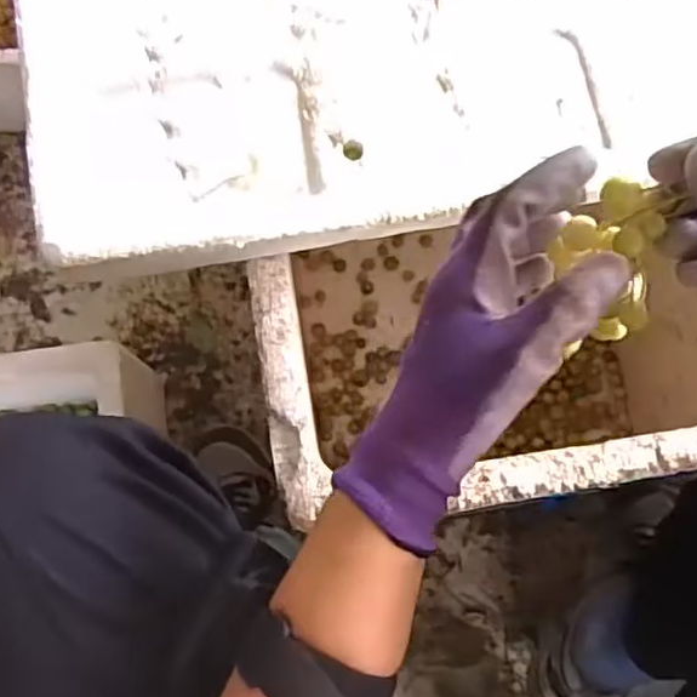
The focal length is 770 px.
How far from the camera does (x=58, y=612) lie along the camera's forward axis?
0.34 meters

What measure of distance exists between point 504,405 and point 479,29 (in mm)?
285

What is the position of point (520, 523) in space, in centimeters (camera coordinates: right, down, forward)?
(17.1, 17.3, 76.8)

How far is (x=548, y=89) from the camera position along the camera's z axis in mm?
473

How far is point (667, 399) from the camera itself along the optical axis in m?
0.68

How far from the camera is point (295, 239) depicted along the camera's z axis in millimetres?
438

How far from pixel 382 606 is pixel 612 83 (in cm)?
34.4

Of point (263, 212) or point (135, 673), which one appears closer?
point (135, 673)

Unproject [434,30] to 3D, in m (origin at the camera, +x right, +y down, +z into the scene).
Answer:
(0.054, -0.197, 0.474)

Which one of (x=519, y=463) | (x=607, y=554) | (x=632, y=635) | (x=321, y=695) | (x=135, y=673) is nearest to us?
(x=321, y=695)

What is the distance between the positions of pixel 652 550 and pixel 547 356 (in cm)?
41.5

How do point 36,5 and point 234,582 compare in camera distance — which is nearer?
point 234,582

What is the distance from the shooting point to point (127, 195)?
1.457 feet

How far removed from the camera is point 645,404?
72.5cm

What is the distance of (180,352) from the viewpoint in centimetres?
80.2

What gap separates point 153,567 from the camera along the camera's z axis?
14.00 inches

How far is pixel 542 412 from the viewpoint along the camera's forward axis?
0.74 m

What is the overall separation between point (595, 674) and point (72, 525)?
47.3 cm

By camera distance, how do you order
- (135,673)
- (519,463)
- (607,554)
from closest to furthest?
(135,673) < (519,463) < (607,554)

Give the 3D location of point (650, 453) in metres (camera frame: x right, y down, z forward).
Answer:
(0.174, 0.060, 0.444)

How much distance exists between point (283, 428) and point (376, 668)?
163mm

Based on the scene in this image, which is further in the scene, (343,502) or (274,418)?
(274,418)

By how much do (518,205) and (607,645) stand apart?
17.88 inches
